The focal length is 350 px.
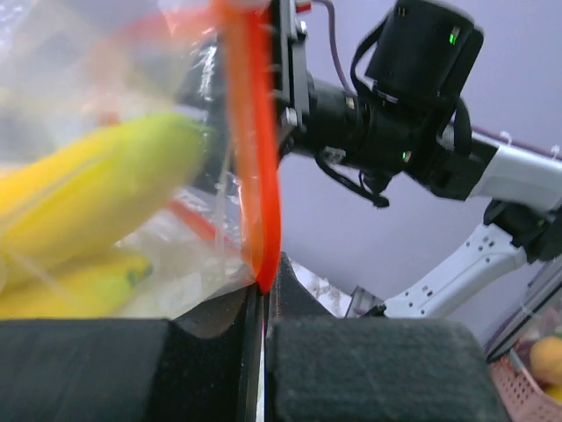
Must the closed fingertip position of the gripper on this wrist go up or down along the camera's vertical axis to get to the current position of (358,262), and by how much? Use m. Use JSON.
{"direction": "down", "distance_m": 0.091}

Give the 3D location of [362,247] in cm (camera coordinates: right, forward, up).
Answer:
(18.0, 79.3, -7.3)

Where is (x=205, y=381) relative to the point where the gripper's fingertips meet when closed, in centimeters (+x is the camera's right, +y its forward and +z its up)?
(-0.3, -10.3, -0.4)

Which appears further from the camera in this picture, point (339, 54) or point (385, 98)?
point (339, 54)

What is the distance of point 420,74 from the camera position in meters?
0.23

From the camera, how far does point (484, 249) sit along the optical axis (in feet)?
1.47

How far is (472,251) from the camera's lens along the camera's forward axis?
456 millimetres

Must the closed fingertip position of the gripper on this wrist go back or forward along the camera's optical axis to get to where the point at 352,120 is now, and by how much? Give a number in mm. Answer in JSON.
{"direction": "forward", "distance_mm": 90}

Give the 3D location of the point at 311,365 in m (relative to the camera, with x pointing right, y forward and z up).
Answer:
(0.002, 0.030, -0.013)

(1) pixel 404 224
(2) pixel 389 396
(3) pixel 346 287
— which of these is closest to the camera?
(2) pixel 389 396

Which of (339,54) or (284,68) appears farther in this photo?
(339,54)

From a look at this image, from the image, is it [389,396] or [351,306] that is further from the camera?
[351,306]

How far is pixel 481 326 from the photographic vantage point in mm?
733

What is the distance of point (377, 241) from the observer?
0.78 metres

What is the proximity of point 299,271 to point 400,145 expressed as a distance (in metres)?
0.56

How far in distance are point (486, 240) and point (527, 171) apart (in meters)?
0.13

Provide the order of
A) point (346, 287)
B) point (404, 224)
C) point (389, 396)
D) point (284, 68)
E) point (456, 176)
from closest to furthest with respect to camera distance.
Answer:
point (389, 396) < point (284, 68) < point (456, 176) < point (404, 224) < point (346, 287)

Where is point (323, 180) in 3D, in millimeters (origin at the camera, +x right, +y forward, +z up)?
(90, 784, 80)

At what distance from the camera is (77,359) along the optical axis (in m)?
0.03

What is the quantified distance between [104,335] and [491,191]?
14.82 inches

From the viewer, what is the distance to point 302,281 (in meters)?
0.75

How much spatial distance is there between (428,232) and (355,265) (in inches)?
7.04

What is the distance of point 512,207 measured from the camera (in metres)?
0.43

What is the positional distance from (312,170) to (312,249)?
192 mm

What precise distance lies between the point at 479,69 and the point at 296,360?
28.44 inches

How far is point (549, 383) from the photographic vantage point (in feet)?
2.15

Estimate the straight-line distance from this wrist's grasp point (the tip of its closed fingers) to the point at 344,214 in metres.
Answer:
0.66
